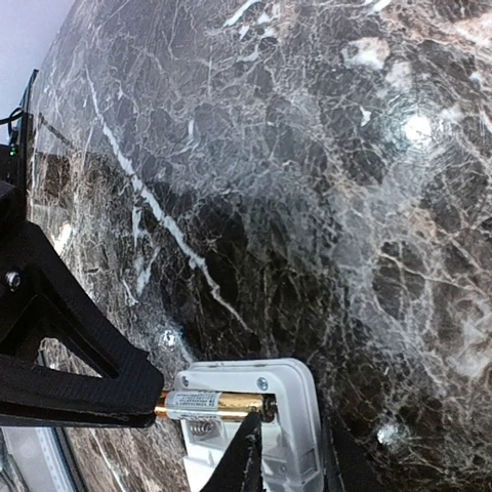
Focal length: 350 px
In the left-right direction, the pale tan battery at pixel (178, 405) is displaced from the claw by 3.7 centimetres left.
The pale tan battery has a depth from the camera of 10.5 centimetres.
